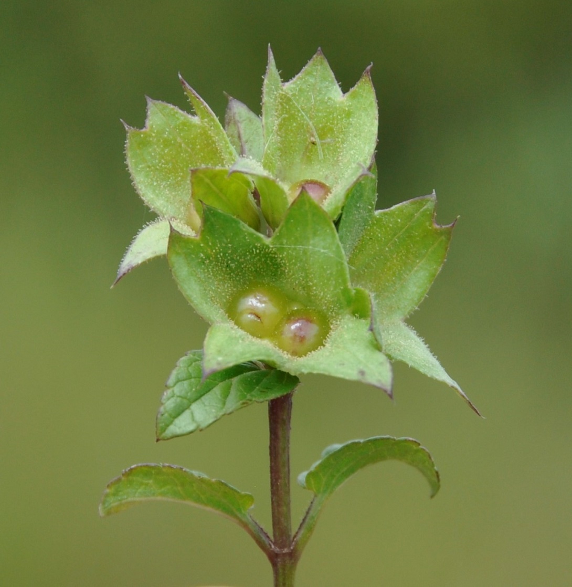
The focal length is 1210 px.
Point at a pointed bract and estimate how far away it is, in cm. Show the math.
Pixel: (318, 130)
Endpoints: (304, 67), (336, 217)
Span in the image = √((336 - 304)² + (217 - 67)²) = 153 px
Actual span ≈ 1.0 cm
Depth = focal length · actual span / span in the image = 1210 · 1.0 / 153 = 7.9 cm
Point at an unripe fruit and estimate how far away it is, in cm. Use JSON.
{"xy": [258, 311], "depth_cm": 7.7}
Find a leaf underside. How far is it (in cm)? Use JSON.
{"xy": [175, 491], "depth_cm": 8.3}
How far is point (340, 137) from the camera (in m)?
0.081
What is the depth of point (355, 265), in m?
0.080
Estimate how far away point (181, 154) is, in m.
0.081
